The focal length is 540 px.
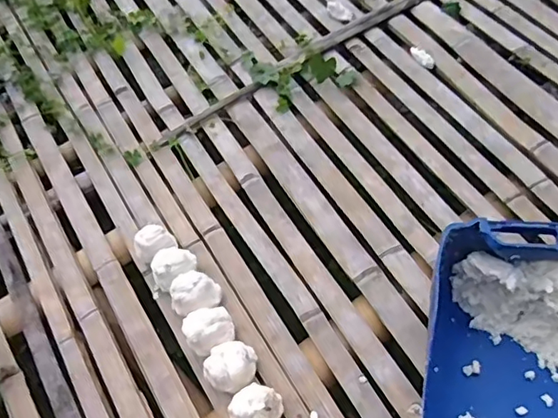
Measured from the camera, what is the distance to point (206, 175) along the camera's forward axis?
1.064 m

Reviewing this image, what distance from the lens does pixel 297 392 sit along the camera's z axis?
784 mm

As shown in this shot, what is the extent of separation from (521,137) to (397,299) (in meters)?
0.389

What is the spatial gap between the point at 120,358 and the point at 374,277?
16.95 inches

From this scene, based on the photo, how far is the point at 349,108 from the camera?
3.563 ft

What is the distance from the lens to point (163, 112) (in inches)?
46.64

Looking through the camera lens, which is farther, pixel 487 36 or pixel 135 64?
pixel 135 64

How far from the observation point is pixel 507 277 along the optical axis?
721mm

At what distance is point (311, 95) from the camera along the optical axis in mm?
1121

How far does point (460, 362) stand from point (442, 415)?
85 mm

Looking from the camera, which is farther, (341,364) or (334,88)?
(334,88)

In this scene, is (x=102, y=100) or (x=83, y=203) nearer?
(x=83, y=203)

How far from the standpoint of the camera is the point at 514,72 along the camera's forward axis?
3.449 feet

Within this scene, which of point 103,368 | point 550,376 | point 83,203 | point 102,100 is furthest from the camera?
point 102,100

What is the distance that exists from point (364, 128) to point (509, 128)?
0.875 feet

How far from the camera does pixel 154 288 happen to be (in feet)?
3.060

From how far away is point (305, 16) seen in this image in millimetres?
1269

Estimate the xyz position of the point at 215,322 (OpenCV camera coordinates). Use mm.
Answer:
(-95, 174, 822)

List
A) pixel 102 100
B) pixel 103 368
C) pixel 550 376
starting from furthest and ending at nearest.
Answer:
pixel 102 100 → pixel 103 368 → pixel 550 376

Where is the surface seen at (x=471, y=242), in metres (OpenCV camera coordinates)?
(0.273, 0.047, 0.746)

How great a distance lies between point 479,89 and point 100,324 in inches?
31.82

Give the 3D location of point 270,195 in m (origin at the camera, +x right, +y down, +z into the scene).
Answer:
(-0.012, -0.022, 1.010)

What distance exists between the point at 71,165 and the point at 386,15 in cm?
73.3
